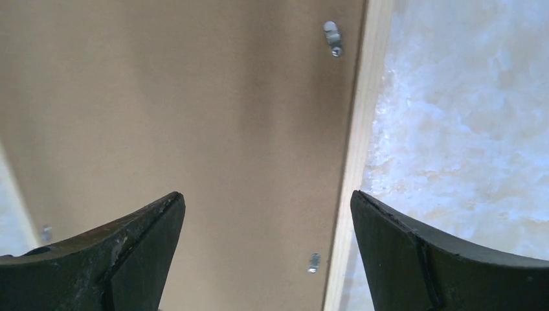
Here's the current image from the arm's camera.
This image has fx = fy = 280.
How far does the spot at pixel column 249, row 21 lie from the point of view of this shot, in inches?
7.9
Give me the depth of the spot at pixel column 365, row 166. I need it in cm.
23.3
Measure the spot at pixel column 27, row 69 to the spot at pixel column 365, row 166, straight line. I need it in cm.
30.0
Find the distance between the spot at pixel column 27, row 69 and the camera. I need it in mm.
238
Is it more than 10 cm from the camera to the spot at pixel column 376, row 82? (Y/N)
Y.
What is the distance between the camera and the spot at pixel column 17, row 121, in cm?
26.1
